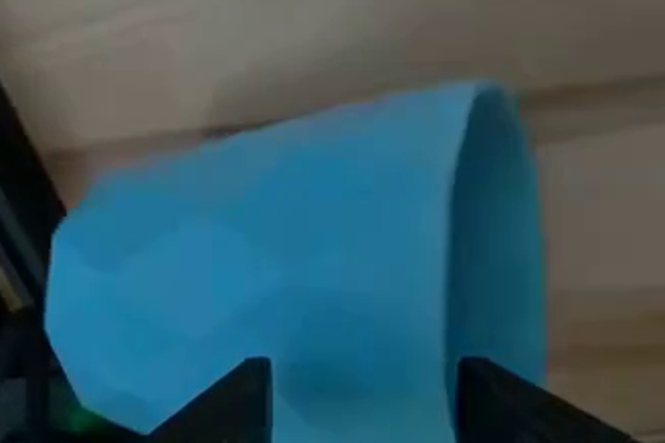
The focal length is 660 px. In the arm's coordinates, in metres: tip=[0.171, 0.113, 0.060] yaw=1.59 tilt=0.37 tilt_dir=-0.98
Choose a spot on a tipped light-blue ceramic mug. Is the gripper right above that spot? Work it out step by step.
Tipped light-blue ceramic mug: at (310, 294)
Spot straight below the gripper: (374, 393)
Gap right in the image: about -0.013 m
Gap up in the image: about 0.012 m
Image right, in the arm's axes = (cos(yaw), sin(yaw)) = (cos(1.59), sin(1.59)) = (-0.019, 1.000)
Image up, in the arm's axes = (-sin(yaw), cos(yaw)) = (-1.000, -0.019)
Move = gap right * image right + gap up * image up = -0.013 * (-0.019, 1.000) + 0.012 * (-1.000, -0.019) = (-0.012, -0.013) m
New position = tip + move = (0.171, 0.113) + (-0.012, -0.013) = (0.159, 0.100) m
Length of the move = sqrt((-0.012)^2 + (-0.013)^2) = 0.018 m
Lined up (within 0.02 m)? 0.018 < 0.02, so yes
